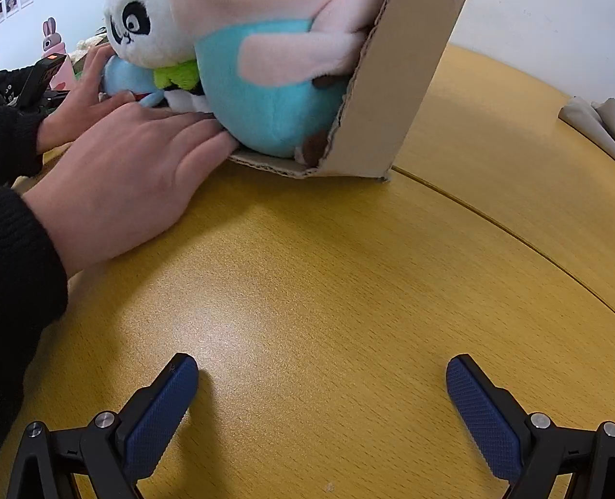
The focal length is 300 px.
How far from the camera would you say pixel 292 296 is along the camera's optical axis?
147 millimetres

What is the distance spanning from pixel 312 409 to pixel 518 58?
3.189 ft

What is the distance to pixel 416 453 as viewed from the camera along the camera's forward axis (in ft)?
0.312

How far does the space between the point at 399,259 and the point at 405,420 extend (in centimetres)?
8.4

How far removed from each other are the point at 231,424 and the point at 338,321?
69 mm

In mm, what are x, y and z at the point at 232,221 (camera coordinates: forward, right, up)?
(182, -47, 18)

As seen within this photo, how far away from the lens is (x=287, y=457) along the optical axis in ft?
0.327

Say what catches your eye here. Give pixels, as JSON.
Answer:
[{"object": "panda plush", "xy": [144, 29]}, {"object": "pink-and-teal plush", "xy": [269, 34]}]

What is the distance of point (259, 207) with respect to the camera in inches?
7.41

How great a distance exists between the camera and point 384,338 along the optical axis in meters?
0.130

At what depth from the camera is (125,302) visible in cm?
15.0

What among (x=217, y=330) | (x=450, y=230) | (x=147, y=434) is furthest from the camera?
(x=450, y=230)

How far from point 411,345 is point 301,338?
0.052 meters

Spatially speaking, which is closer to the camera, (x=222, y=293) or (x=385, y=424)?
(x=385, y=424)

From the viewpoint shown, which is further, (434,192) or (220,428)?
(434,192)

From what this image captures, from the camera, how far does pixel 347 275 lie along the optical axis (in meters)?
0.152

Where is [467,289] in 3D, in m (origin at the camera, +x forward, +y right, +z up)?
(0.141, 0.085, -0.021)

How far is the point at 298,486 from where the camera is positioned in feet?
0.294
